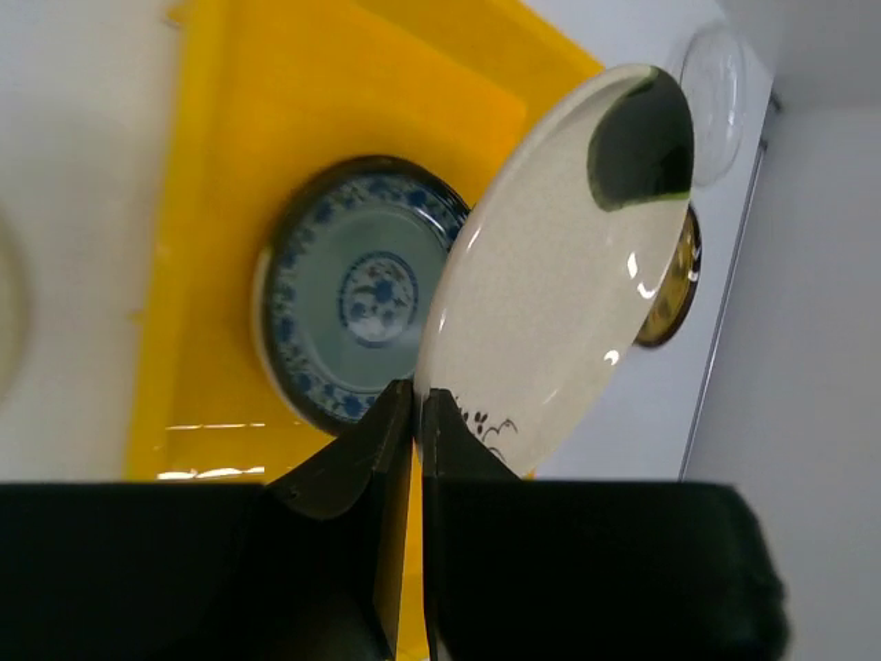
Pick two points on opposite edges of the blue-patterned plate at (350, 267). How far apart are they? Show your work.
Physical span ≈ 13.9 cm
Edges: (302, 414), (390, 157)
Span in the image = sqrt((390 - 302)^2 + (414 - 157)^2) = 272 px
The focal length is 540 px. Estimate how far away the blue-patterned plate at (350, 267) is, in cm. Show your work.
Distance from the camera = focal length * physical span / span in the image = 540 * 13.9 / 272 = 27.6 cm
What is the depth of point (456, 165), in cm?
34.0
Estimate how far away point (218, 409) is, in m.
0.269
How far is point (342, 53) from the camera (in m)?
0.276
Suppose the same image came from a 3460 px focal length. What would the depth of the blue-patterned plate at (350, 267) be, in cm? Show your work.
Distance from the camera = focal length * physical span / span in the image = 3460 * 13.9 / 272 = 176.8 cm
